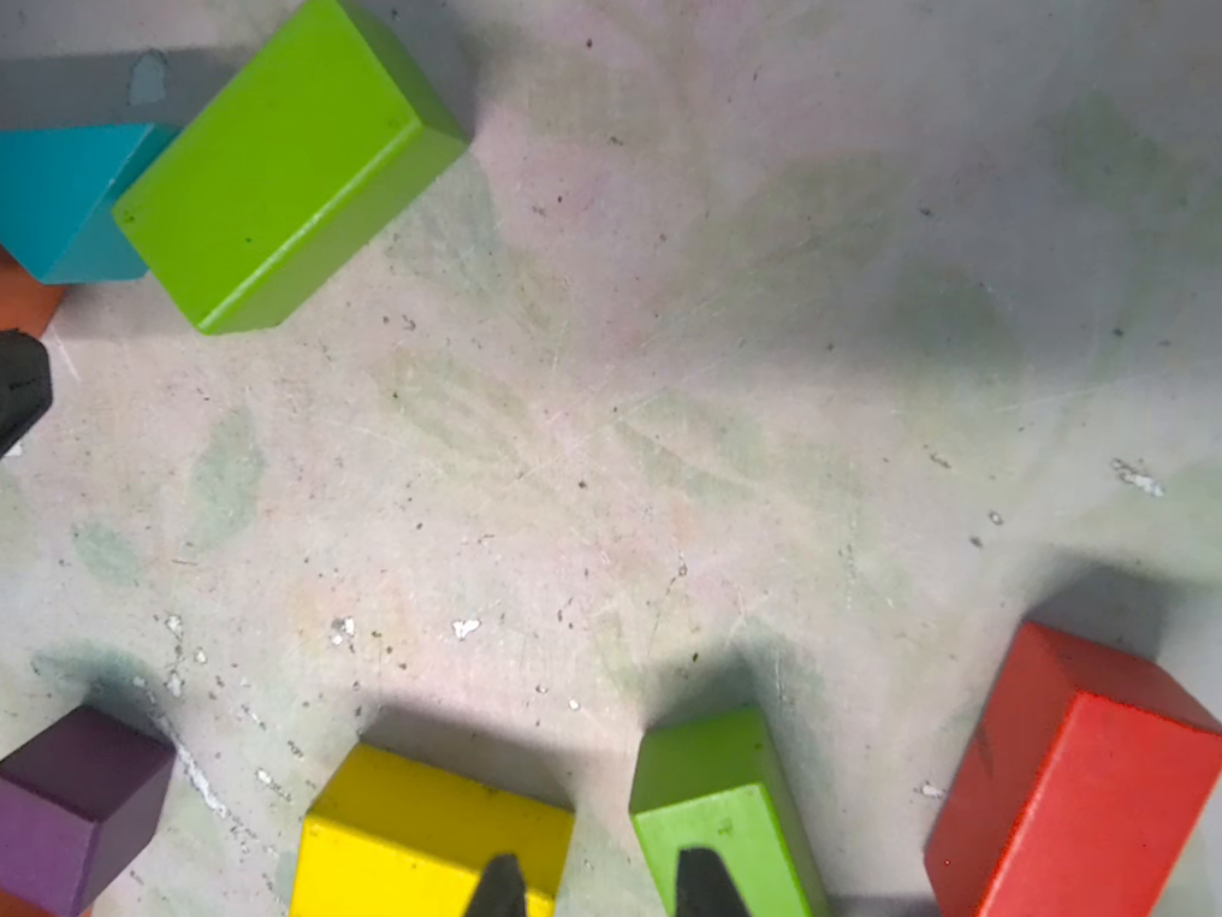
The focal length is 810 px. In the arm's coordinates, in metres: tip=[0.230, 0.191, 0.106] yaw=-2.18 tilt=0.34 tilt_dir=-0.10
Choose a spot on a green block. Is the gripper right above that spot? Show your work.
Green block: at (730, 800)
Where the gripper would land: (651, 573)
Offset right in the picture ≈ 0.019 m
Offset up in the picture ≈ -0.032 m
Picture right, in the arm's axes = (cos(yaw), sin(yaw)) = (cos(-2.18), sin(-2.18)) = (-0.572, -0.820)
Picture up, in the arm's axes = (-sin(yaw), cos(yaw)) = (0.820, -0.572)
Move = offset right * picture right + offset up * picture up = 0.019 * (-0.572, -0.820) + (-0.032) * (0.820, -0.572) = (-0.037, 0.003) m
New position = tip + move = (0.230, 0.191) + (-0.037, 0.003) = (0.193, 0.194) m
Distance to move = sqrt((-0.037)^2 + 0.003^2) = 0.037 m
Lined up (within 0.02 m)? 0.037 >= 0.02, so no
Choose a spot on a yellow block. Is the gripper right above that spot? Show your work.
Yellow block: at (405, 864)
Where the gripper would land: (651, 573)
Offset right in the picture ≈ -0.050 m
Offset up in the picture ≈ -0.056 m
Picture right, in the arm's axes = (cos(yaw), sin(yaw)) = (cos(-2.18), sin(-2.18)) = (-0.572, -0.820)
Picture up, in the arm's axes = (-sin(yaw), cos(yaw)) = (0.820, -0.572)
Move = offset right * picture right + offset up * picture up = -0.050 * (-0.572, -0.820) + (-0.056) * (0.820, -0.572) = (-0.017, 0.073) m
New position = tip + move = (0.230, 0.191) + (-0.017, 0.073) = (0.213, 0.264) m
Distance to move = sqrt((-0.017)^2 + 0.073^2) = 0.075 m
Lined up (within 0.02 m)? 0.075 >= 0.02, so no
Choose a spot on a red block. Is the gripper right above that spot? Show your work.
Red block: at (1071, 811)
Where the gripper would land: (651, 573)
Offset right in the picture ≈ 0.082 m
Offset up in the picture ≈ -0.028 m
Picture right, in the arm's axes = (cos(yaw), sin(yaw)) = (cos(-2.18), sin(-2.18)) = (-0.572, -0.820)
Picture up, in the arm's axes = (-sin(yaw), cos(yaw)) = (0.820, -0.572)
Move = offset right * picture right + offset up * picture up = 0.082 * (-0.572, -0.820) + (-0.028) * (0.820, -0.572) = (-0.070, -0.051) m
New position = tip + move = (0.230, 0.191) + (-0.070, -0.051) = (0.160, 0.140) m
Distance to move = sqrt((-0.070)^2 + (-0.051)^2) = 0.087 m
Lined up (within 0.02 m)? 0.087 >= 0.02, so no
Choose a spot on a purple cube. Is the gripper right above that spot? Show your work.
Purple cube: at (70, 811)
Where the gripper would land: (651, 573)
Offset right in the picture ≈ -0.132 m
Offset up in the picture ≈ -0.052 m
Picture right, in the arm's axes = (cos(yaw), sin(yaw)) = (cos(-2.18), sin(-2.18)) = (-0.572, -0.820)
Picture up, in the arm's axes = (-sin(yaw), cos(yaw)) = (0.820, -0.572)
Move = offset right * picture right + offset up * picture up = -0.132 * (-0.572, -0.820) + (-0.052) * (0.820, -0.572) = (0.033, 0.138) m
New position = tip + move = (0.230, 0.191) + (0.033, 0.138) = (0.263, 0.329) m
Distance to move = sqrt(0.033^2 + 0.138^2) = 0.142 m
Lined up (within 0.02 m)? 0.142 >= 0.02, so no
